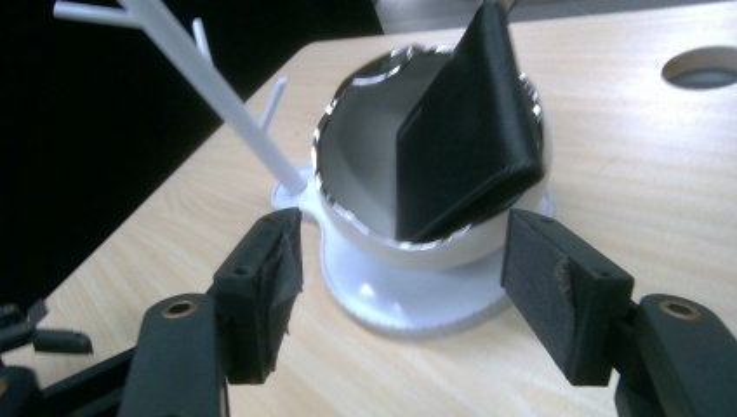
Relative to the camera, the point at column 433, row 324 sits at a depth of 0.222 meters.
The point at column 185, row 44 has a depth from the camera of 0.259 meters.
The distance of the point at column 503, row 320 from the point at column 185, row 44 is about 0.274 meters.
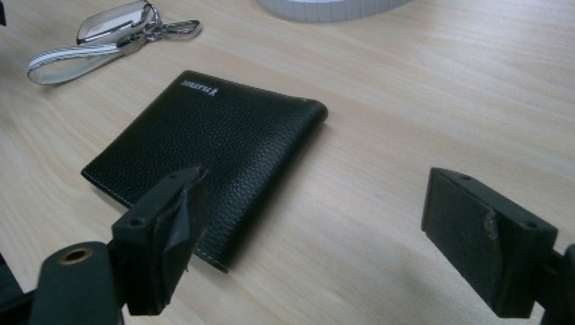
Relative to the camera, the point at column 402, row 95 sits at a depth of 0.172 meters.
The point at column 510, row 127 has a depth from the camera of 0.149 meters.
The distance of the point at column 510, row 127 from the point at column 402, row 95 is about 0.056 meters.
